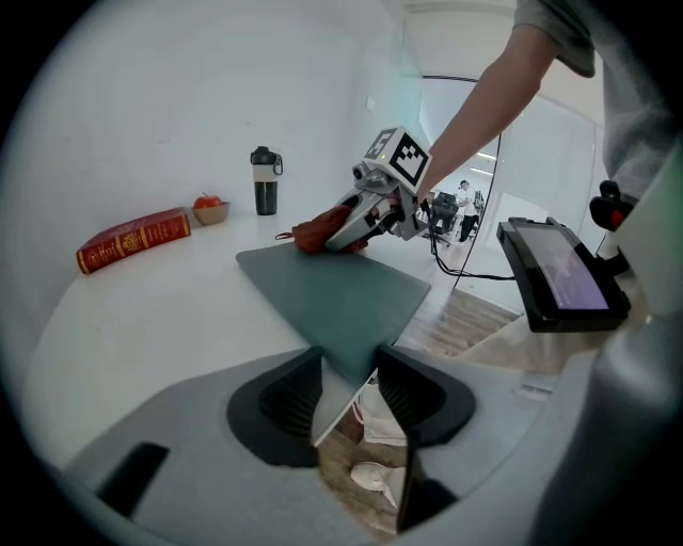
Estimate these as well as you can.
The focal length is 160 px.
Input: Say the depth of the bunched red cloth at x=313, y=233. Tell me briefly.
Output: Depth: 8.3 inches.
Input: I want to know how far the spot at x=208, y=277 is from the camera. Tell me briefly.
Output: Roughly 6.9 inches.
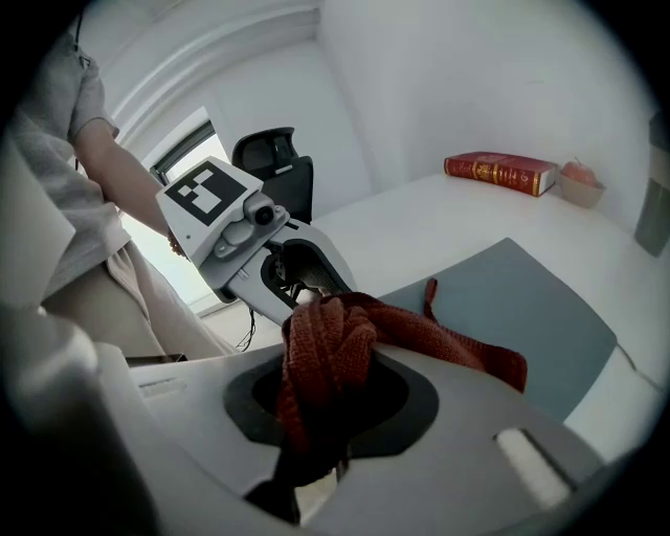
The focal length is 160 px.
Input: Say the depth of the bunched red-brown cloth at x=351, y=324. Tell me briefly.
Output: Depth: 3.5 inches.
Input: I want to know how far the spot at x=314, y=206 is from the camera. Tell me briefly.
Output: Roughly 53.6 inches.
